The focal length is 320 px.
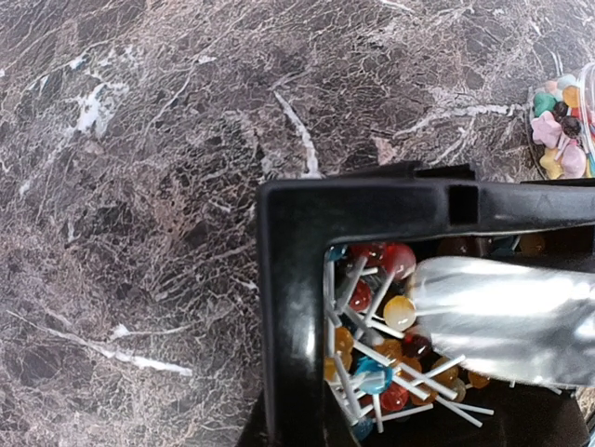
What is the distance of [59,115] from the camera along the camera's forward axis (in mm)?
132

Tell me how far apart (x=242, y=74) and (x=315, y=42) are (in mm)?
43

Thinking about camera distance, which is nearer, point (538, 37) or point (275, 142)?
point (275, 142)

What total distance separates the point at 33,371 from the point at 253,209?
0.164m

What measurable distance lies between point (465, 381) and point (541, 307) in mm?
66

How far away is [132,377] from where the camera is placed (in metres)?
0.140

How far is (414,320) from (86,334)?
0.159 meters

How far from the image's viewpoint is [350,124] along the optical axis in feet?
0.500

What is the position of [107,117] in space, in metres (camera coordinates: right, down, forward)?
(-0.091, -0.054, 0.136)

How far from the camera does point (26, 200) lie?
0.131 metres

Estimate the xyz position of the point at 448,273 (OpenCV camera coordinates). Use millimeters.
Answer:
(61, 18, 111)

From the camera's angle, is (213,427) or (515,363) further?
(213,427)

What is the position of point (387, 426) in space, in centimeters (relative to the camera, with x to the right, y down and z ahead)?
(4.5, 9.4, 12.4)

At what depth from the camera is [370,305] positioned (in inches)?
4.67

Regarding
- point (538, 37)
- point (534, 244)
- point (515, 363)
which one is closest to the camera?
point (515, 363)

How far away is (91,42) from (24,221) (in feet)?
0.341

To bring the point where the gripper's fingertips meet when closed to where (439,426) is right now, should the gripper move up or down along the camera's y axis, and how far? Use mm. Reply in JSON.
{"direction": "down", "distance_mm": 41}

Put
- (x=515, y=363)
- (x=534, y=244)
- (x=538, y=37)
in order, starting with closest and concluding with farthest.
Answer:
(x=515, y=363) < (x=534, y=244) < (x=538, y=37)

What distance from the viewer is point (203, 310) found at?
0.145 metres

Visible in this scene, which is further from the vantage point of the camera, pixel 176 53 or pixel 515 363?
pixel 176 53

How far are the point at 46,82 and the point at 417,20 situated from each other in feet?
0.725

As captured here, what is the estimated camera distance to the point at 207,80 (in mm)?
143

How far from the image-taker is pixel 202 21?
0.464ft

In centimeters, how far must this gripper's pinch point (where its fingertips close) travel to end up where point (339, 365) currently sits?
2.1

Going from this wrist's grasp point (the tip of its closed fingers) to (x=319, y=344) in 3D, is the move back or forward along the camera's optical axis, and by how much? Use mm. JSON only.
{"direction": "back", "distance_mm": 43}

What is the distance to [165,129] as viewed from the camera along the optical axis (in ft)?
0.462

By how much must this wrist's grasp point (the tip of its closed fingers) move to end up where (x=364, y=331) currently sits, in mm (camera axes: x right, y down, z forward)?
(27, -12, 26)
